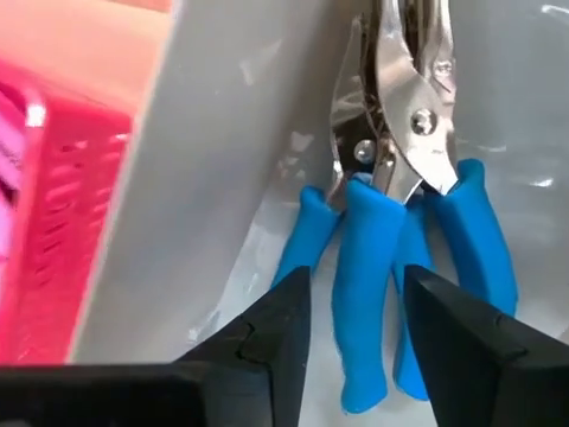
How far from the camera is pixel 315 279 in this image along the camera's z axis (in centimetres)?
14.6

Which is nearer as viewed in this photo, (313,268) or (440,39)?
(440,39)

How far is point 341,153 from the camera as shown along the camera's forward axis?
0.115 meters

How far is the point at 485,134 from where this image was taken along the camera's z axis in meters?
0.121

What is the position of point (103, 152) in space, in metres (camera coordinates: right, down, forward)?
(-0.062, -0.021, 0.139)

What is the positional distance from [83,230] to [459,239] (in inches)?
5.04

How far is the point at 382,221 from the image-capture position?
0.105 meters

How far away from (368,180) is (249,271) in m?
0.070

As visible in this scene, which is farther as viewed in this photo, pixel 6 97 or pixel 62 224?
pixel 6 97

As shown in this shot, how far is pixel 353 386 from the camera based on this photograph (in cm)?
12.1

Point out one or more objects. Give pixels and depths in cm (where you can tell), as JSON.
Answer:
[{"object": "grey tray", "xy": [213, 178]}, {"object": "pink tray", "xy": [59, 239], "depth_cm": 13.1}]

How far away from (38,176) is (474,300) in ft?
0.373

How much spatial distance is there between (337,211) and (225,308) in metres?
0.072

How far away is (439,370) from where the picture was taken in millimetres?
77

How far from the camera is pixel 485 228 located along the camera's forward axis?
107 millimetres

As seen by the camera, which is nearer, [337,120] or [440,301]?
[440,301]

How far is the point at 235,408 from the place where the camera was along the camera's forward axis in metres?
0.043

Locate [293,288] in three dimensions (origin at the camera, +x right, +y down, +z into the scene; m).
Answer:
(0.002, 0.017, 0.087)
